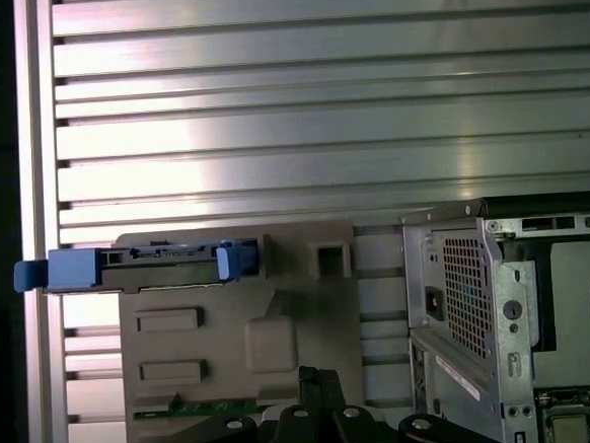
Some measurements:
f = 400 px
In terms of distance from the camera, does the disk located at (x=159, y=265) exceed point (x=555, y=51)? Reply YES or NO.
NO

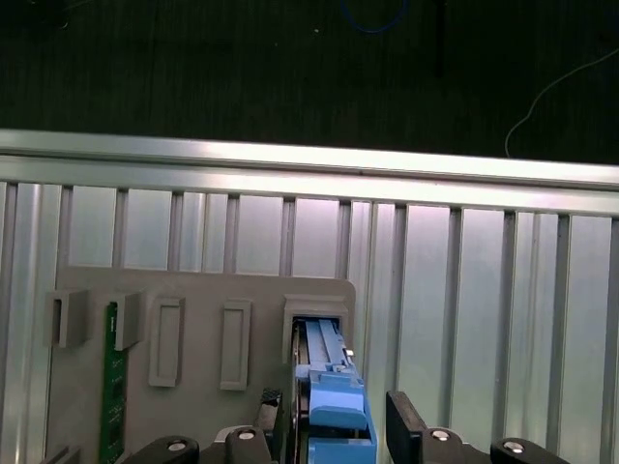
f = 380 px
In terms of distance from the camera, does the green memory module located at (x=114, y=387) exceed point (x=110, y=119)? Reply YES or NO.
NO

